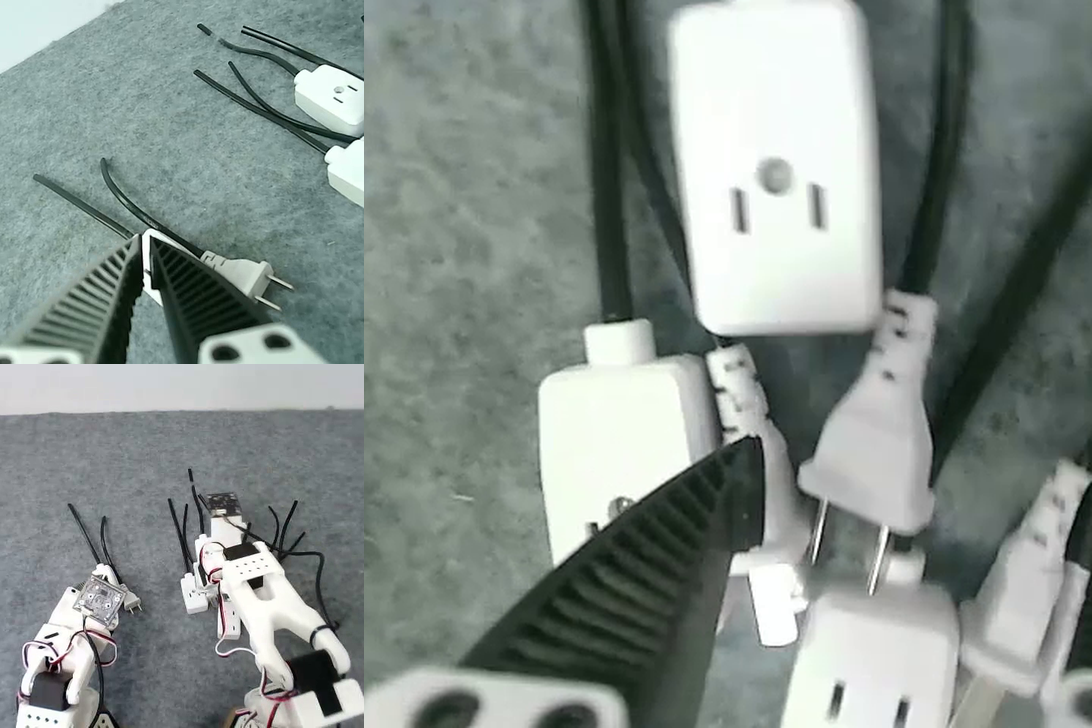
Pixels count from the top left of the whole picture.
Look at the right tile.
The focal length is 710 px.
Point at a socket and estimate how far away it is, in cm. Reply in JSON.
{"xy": [862, 671], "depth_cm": 12.7}
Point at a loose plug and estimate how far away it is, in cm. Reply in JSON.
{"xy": [870, 446], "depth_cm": 12.2}
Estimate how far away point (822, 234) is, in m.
0.112
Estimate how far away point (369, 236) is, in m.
0.136
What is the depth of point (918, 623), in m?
0.126
